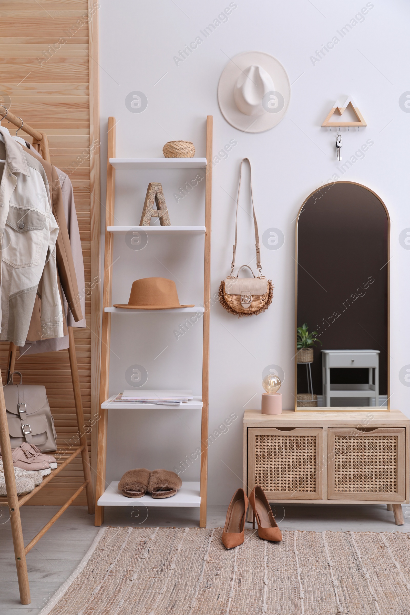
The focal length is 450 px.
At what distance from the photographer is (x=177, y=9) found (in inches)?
95.3

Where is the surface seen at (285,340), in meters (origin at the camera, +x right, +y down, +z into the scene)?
(0.44, 0.18, 2.42)

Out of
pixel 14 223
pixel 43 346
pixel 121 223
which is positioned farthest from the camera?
pixel 121 223

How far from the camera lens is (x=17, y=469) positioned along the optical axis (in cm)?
171

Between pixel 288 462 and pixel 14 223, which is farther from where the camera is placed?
pixel 288 462

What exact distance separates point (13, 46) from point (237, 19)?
124cm

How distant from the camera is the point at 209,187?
2.29 metres

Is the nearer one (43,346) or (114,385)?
(43,346)

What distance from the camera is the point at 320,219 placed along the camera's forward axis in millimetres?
2389

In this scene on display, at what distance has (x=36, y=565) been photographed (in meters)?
1.81

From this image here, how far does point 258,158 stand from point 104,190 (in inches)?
34.1

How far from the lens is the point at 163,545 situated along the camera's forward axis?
1.95 metres

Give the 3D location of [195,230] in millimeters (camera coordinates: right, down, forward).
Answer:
(-49, -383, 2205)

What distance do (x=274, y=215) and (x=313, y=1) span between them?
3.80 feet

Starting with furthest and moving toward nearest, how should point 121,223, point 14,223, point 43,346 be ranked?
point 121,223 > point 43,346 > point 14,223

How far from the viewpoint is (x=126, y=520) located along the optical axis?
2230mm

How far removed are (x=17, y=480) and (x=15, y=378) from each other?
2.92 feet

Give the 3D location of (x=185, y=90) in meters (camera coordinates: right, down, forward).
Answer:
(-0.11, -1.18, 2.42)

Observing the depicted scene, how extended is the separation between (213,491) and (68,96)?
2297 mm

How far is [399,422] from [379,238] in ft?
3.14

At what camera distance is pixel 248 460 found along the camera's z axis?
217 cm

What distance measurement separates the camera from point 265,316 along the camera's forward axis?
2422mm
